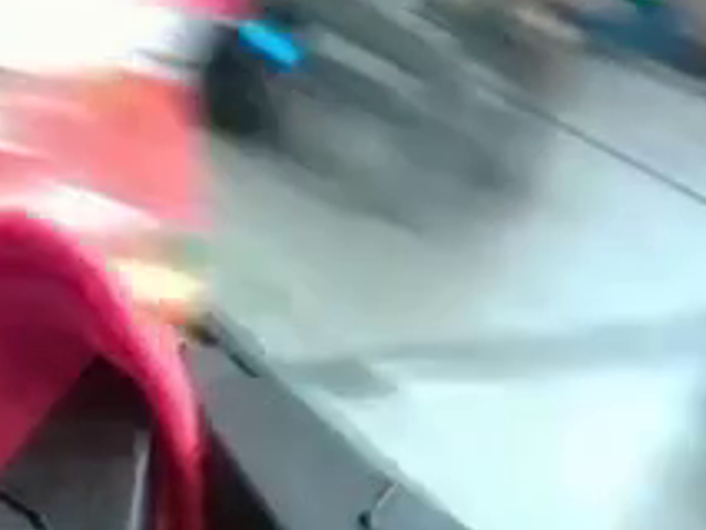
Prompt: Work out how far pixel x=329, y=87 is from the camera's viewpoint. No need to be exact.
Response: 3.7 meters

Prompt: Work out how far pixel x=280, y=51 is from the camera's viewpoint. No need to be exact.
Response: 3.7 meters

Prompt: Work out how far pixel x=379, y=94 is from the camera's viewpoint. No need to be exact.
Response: 3.8 meters

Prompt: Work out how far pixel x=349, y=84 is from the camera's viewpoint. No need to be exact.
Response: 3.8 meters

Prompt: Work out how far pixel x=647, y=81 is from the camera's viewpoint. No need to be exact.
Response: 5.0 meters

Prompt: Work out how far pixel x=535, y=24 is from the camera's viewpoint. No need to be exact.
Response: 4.0 meters

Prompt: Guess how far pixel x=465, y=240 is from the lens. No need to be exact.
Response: 3.6 meters

